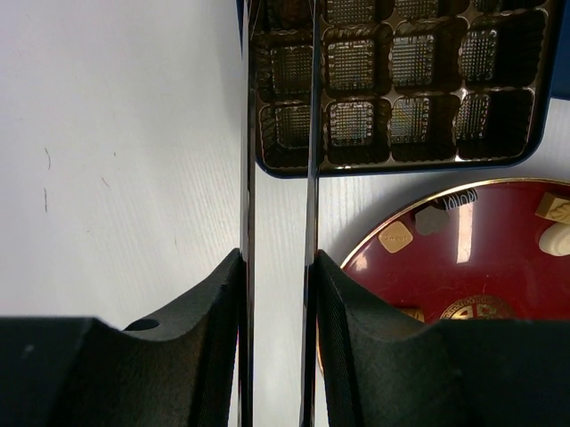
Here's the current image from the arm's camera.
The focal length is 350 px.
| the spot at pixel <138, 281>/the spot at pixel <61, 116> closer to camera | spot at pixel <61, 116> |
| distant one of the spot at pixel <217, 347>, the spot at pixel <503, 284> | spot at pixel <503, 284> |
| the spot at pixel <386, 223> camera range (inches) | 11.3 |
